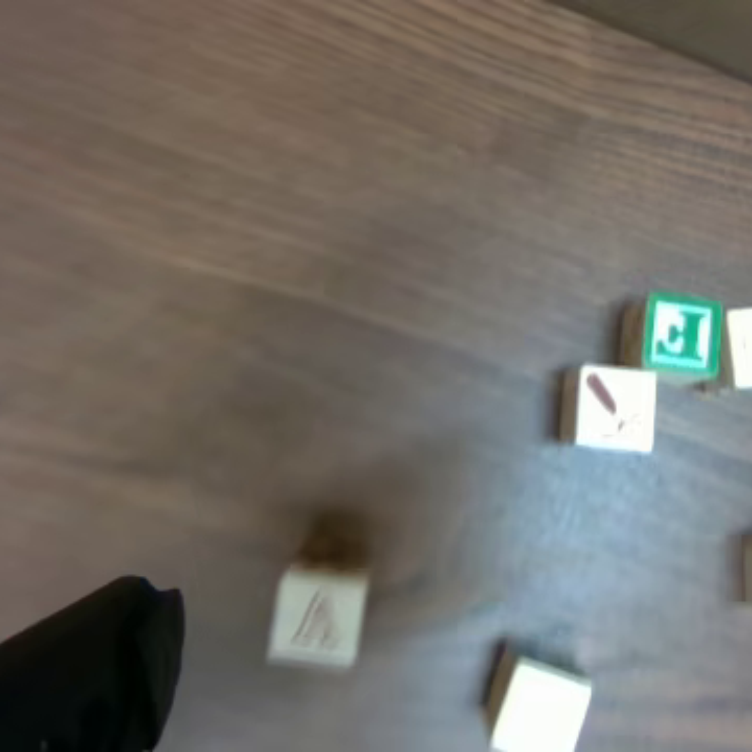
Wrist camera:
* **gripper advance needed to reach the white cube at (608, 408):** 15.5 cm
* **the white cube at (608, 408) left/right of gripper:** right
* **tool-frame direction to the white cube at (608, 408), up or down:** down
